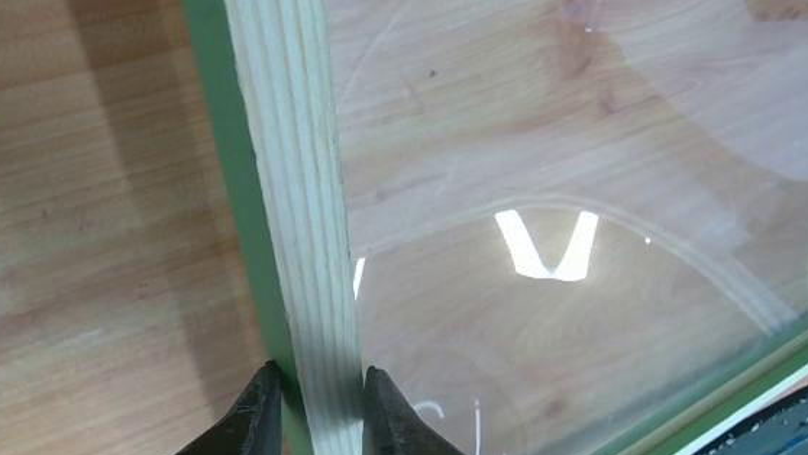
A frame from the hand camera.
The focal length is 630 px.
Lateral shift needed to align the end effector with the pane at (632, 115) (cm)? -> 9.3 cm to the right
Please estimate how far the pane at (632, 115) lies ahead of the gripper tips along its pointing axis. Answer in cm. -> About 8.5 cm
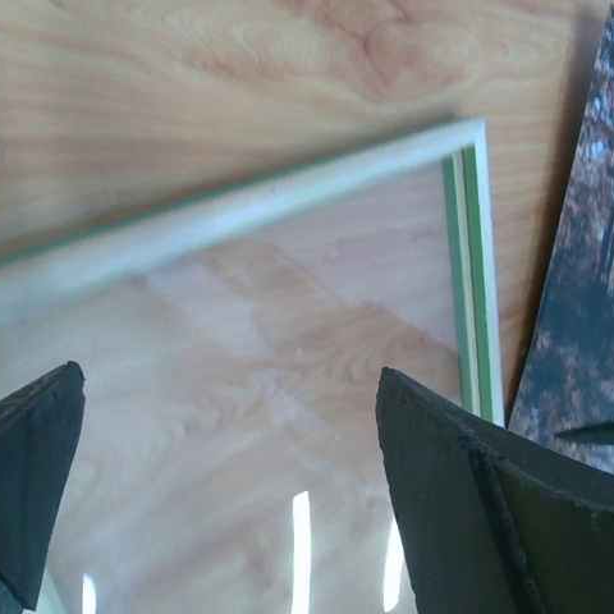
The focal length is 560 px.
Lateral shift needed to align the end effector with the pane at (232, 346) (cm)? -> 0.1 cm to the right
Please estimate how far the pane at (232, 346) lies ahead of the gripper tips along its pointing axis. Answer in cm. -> About 7.2 cm
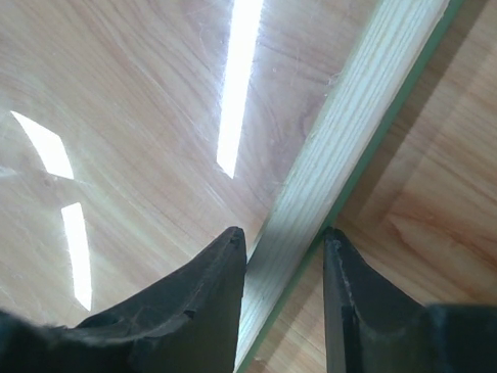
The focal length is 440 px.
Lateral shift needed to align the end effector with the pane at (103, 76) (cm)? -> 7.3 cm to the left
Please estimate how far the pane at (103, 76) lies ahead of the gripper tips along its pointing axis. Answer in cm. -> About 6.7 cm
